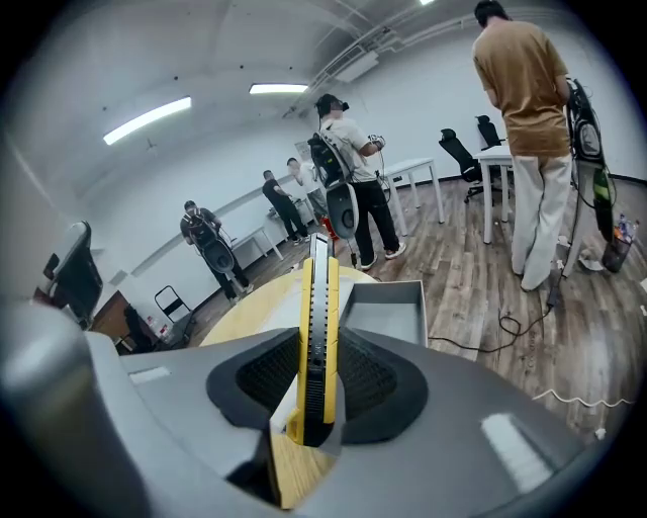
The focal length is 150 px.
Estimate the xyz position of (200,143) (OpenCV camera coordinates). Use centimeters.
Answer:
(-230.7, -210.6, 204.7)

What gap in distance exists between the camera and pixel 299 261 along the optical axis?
2.304 meters

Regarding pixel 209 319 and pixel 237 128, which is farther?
pixel 237 128

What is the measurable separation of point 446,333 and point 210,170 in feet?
12.492

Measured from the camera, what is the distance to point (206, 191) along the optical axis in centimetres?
234.8

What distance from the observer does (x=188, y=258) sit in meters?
2.336

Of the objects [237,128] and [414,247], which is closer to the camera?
[414,247]

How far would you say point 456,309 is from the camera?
27.02 inches

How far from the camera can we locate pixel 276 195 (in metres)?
2.528

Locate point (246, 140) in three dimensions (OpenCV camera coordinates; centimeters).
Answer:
(-160.4, -240.4, 258.6)

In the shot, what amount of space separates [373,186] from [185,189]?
10.168 ft

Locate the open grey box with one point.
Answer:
(395, 316)

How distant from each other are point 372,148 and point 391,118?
2.411 metres

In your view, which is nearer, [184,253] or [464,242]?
[464,242]

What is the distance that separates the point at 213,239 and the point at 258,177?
1.898 meters

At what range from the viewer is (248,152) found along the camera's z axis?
2673mm

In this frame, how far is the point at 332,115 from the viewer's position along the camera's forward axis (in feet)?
3.031

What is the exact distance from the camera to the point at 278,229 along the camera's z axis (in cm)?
337.2
